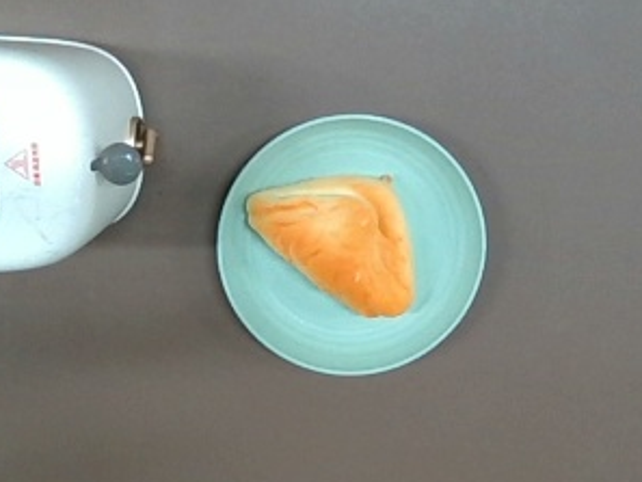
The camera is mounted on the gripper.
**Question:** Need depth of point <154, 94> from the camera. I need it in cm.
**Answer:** 61.5 centimeters.

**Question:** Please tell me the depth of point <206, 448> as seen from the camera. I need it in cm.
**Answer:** 68.2 centimeters.

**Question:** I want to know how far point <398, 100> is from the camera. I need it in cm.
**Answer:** 61.8 centimeters.

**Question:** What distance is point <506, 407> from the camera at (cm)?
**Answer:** 67.6 centimeters.

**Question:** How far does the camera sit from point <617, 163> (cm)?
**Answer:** 63.0 centimeters.

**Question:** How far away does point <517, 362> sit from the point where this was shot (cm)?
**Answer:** 66.6 centimeters.

